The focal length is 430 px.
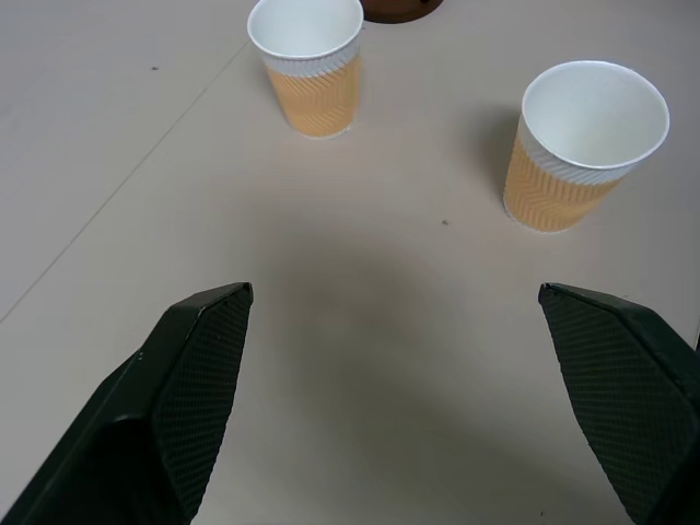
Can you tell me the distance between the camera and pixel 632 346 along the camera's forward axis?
0.231 ft

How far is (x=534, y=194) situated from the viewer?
25.5 centimetres

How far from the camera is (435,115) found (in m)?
0.340

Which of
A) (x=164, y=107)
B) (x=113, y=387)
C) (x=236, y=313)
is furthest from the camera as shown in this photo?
(x=164, y=107)

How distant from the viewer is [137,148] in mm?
356

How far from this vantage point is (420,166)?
321mm

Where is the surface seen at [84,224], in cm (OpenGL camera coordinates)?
(-20.6, 3.1, -33.1)

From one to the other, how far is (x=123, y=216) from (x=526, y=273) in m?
0.297

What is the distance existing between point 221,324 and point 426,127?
0.290 m

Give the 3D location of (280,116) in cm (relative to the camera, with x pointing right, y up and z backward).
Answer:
(-5.7, 12.2, -35.4)

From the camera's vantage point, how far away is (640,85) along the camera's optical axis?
230mm

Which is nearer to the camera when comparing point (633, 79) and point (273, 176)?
point (633, 79)

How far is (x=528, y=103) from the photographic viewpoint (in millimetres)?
239

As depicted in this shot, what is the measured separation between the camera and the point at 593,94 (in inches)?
9.77

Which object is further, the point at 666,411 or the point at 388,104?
the point at 388,104

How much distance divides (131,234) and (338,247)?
0.519ft

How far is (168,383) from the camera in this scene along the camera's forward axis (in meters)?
0.062

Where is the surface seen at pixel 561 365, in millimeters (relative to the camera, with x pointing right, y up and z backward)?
(47, -23, -96)

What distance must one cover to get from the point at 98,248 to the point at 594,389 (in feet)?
1.106

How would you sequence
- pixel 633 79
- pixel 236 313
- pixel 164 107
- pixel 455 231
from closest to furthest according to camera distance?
pixel 236 313 → pixel 633 79 → pixel 455 231 → pixel 164 107

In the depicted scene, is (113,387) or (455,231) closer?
(113,387)

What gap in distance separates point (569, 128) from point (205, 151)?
26.6 centimetres

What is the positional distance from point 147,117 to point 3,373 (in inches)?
8.87
